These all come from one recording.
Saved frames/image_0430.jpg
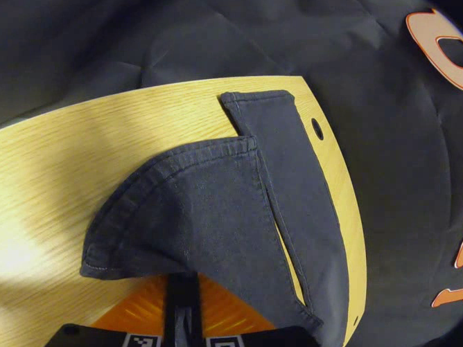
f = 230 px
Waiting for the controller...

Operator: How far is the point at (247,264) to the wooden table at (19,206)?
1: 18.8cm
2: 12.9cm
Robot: 1
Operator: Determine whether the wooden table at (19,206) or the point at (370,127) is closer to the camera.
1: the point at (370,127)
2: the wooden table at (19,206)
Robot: 2
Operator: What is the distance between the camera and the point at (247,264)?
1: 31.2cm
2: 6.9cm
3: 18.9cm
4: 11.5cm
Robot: 3
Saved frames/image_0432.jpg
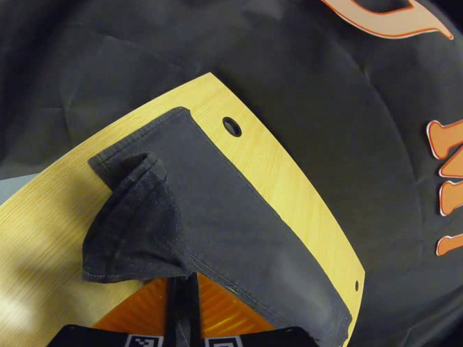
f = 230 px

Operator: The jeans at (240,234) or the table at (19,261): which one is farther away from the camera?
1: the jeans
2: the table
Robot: 1
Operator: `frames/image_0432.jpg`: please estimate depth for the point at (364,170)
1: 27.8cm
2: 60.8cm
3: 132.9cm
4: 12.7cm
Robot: 2
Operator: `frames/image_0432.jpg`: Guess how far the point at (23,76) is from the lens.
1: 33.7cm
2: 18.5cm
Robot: 1
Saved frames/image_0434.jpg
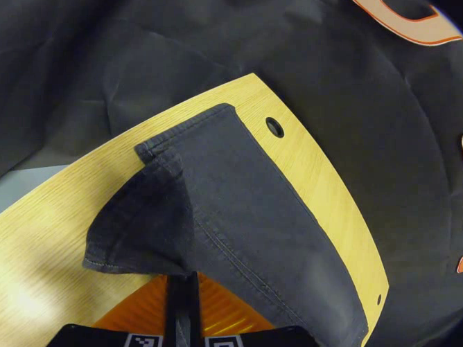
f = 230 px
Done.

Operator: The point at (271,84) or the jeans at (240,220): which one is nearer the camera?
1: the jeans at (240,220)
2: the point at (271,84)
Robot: 1
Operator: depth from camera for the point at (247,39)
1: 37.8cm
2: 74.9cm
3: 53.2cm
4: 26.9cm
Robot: 3
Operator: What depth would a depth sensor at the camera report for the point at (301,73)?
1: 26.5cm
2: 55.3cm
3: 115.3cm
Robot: 2
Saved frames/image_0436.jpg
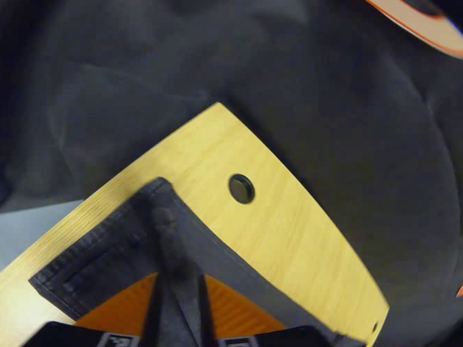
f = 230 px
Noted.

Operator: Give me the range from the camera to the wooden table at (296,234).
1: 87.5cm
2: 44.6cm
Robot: 2
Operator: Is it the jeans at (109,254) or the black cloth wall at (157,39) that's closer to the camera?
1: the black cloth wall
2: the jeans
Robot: 2
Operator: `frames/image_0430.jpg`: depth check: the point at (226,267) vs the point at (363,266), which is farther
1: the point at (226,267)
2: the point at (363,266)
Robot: 2
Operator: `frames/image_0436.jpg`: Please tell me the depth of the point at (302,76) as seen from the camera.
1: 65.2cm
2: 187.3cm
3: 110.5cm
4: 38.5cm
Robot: 4
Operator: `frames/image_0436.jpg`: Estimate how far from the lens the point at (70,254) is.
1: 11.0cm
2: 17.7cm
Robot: 2
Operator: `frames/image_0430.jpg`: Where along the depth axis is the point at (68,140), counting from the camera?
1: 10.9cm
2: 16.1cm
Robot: 1
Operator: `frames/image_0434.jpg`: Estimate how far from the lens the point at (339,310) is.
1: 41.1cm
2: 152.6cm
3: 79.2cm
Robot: 1
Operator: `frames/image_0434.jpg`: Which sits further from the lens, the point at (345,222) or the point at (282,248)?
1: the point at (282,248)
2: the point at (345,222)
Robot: 2
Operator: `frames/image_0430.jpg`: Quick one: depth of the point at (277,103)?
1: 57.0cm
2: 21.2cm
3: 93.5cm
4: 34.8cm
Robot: 4
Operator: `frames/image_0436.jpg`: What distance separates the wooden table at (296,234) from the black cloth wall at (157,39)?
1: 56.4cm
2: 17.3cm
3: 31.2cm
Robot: 1
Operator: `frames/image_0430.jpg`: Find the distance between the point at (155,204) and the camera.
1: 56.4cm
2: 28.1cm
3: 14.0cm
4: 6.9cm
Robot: 3
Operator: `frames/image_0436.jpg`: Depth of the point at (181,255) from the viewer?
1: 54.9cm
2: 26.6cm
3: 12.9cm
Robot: 2
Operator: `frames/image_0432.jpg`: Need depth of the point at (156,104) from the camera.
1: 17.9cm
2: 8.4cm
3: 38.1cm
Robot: 3
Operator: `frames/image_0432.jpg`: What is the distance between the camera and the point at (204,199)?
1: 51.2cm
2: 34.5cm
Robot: 2
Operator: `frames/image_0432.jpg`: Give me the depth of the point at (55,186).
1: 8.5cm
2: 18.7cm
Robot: 2
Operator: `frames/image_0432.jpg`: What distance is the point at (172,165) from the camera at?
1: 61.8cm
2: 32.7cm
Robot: 2
